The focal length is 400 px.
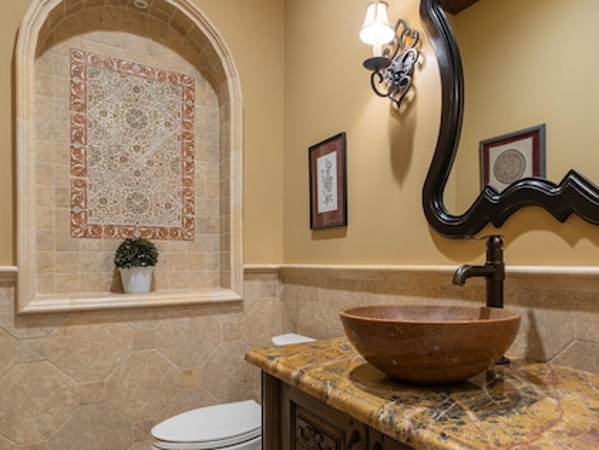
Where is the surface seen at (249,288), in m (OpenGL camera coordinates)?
(-0.28, -0.37, -2.34)

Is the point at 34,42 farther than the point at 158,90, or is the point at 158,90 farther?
the point at 158,90

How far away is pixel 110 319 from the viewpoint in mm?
1997

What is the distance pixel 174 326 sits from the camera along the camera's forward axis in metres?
2.12

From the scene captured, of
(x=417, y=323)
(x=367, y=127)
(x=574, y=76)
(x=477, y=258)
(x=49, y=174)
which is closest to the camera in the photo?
(x=417, y=323)

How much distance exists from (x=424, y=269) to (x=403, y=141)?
52cm

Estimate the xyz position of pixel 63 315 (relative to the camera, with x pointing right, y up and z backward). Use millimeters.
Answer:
(-1065, -420, -1916)

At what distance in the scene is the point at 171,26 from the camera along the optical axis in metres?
2.44

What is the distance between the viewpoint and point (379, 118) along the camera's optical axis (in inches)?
68.1

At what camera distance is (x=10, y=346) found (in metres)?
1.82

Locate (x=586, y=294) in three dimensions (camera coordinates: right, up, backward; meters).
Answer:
(0.73, -0.18, -0.96)

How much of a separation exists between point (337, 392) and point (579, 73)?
102 centimetres

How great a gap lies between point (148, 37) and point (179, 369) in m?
1.82

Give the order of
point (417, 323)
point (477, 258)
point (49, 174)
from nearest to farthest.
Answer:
point (417, 323) → point (477, 258) → point (49, 174)

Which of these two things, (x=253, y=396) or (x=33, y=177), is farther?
(x=253, y=396)

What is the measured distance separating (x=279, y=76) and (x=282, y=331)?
1555 millimetres

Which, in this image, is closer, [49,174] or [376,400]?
[376,400]

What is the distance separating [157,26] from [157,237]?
1.18 metres

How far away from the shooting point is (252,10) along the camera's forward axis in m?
2.55

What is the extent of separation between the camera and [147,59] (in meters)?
2.38

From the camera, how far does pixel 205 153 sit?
2.49 meters

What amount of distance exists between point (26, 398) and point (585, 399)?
6.92 ft

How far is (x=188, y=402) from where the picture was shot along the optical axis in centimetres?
212
